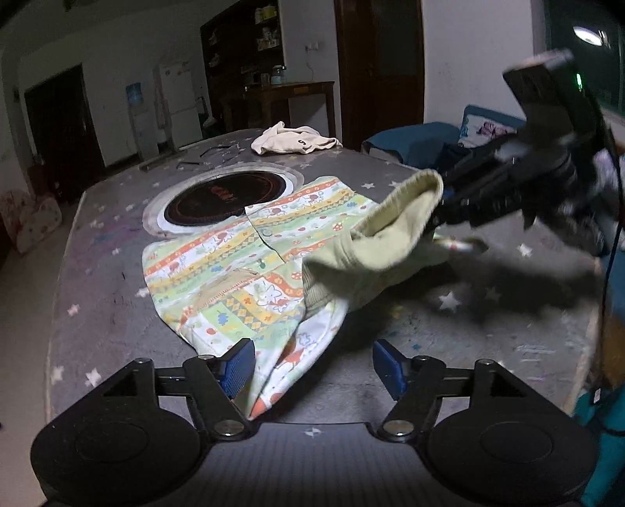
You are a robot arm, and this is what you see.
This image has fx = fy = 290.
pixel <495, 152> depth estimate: 19 cm
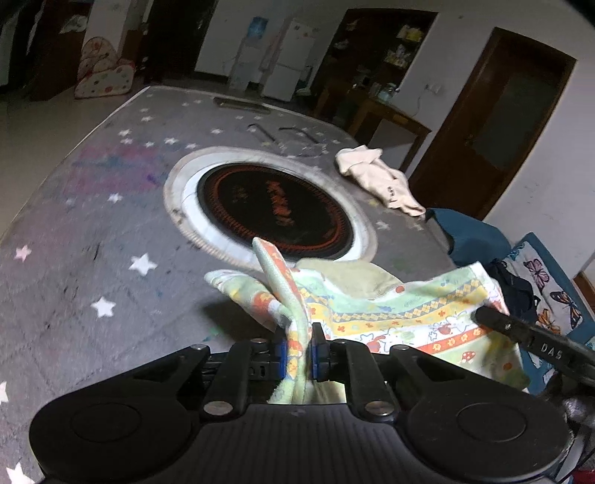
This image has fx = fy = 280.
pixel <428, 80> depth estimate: 205 cm
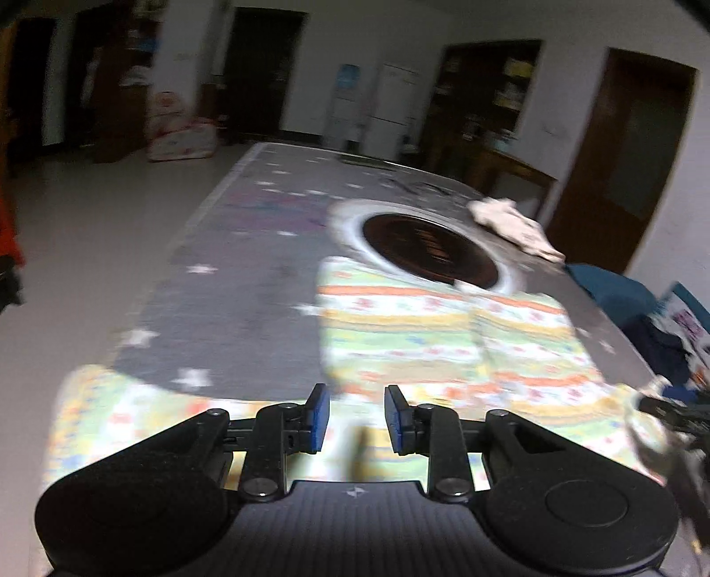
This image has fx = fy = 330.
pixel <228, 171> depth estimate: 256 cm
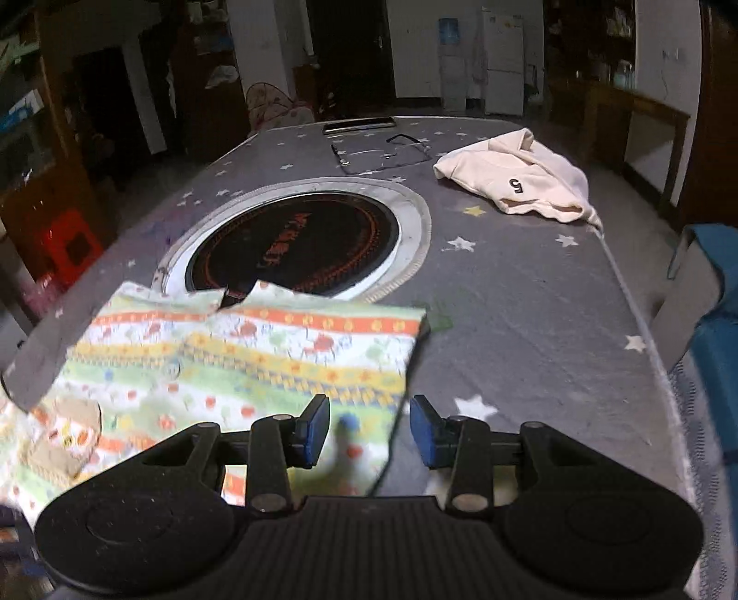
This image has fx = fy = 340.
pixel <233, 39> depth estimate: 274 cm
